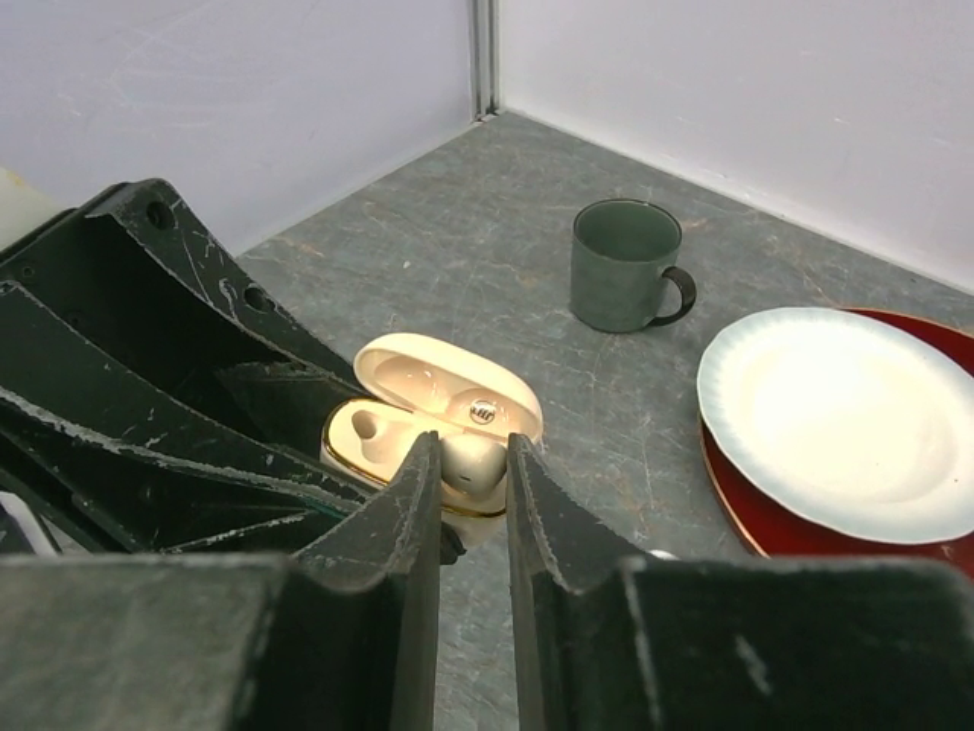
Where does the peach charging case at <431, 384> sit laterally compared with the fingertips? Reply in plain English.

I need to move sideways to line up with the peach charging case, and the move is 0.012 meters to the left.

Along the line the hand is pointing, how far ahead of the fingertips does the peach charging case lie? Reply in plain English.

Along the gripper's pointing direction, the peach charging case lies ahead of the fingertips by 0.020 meters.

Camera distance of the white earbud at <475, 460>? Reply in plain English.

The estimated depth of the white earbud at <475, 460> from the camera is 0.150 meters.

